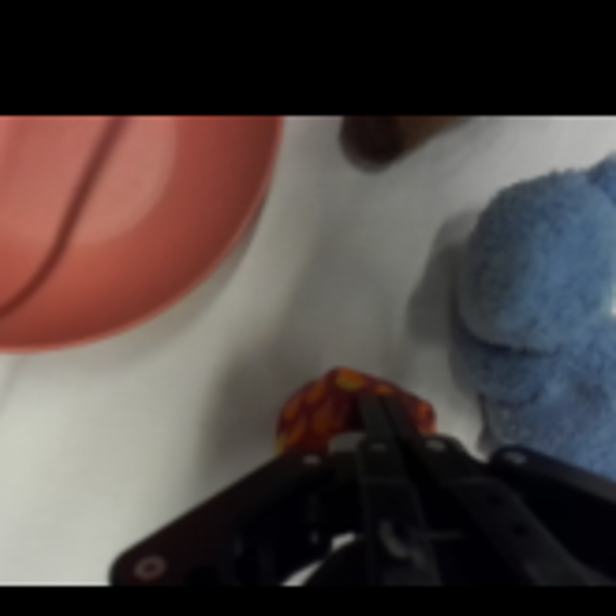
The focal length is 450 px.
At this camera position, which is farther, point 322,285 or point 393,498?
point 322,285

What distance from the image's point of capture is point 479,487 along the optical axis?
0.291 ft

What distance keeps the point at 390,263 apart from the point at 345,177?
0.046 m

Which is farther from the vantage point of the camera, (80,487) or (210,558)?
(80,487)

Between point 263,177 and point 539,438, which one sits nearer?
point 263,177

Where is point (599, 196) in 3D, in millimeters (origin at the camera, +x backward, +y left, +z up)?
(-170, -106, 40)

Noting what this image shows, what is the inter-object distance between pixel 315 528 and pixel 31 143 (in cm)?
19.5

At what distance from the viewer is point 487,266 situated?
164 millimetres

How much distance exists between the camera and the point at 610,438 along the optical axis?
0.617 feet

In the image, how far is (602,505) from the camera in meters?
0.092

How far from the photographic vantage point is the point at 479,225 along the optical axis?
18.1 cm

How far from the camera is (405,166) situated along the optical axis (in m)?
0.228

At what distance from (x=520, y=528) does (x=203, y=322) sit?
0.550 feet

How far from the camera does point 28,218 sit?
199mm

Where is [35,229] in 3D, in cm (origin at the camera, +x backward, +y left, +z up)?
(-19.9, 11.8, 3.4)

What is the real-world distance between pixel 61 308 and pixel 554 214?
0.182m

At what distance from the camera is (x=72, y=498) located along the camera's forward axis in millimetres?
209

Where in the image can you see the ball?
(352, 412)
